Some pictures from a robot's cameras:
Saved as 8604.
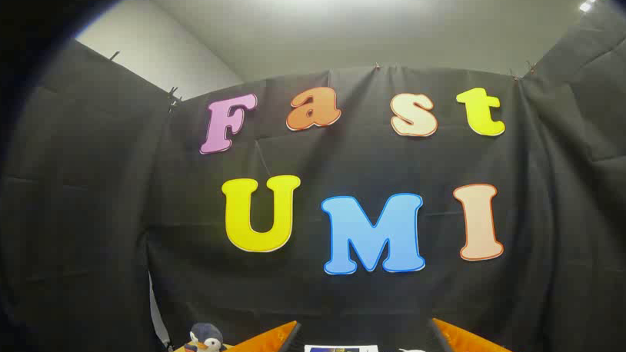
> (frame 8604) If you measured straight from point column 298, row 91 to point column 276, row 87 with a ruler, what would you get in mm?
That's roughly 142 mm.
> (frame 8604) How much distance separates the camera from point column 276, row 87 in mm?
Maybe 1255 mm.
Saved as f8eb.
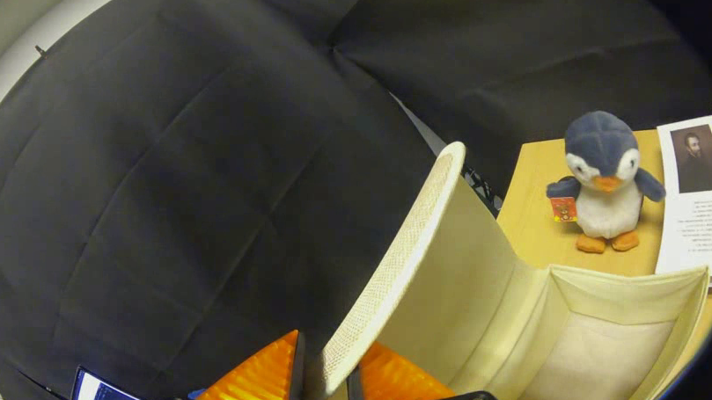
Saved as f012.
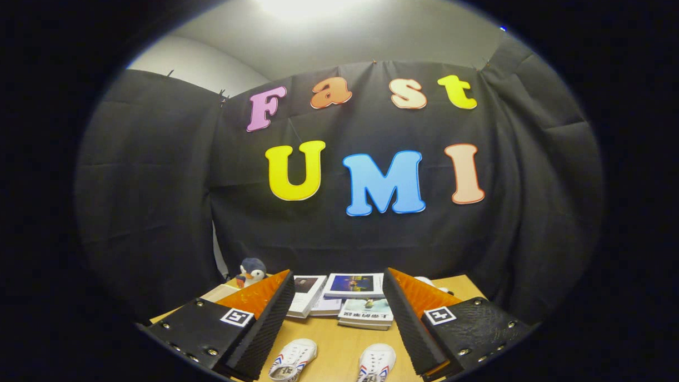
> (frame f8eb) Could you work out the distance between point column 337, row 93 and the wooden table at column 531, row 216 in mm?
I'd say 649 mm.
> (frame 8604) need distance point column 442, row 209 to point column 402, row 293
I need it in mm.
Straight line: 384 mm.
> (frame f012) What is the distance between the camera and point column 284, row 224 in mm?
Point column 284, row 224 sits about 936 mm away.
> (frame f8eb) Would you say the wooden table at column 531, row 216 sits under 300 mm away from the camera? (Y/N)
N
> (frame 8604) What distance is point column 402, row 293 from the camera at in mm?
Its depth is about 748 mm.
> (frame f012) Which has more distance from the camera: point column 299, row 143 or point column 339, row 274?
I think point column 299, row 143.
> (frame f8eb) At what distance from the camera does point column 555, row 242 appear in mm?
424 mm, roughly.
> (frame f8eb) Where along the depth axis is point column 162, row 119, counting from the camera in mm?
617 mm from the camera.
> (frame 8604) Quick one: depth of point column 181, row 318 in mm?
Maybe 952 mm.
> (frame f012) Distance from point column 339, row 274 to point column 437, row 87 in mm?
That's roughly 1201 mm.
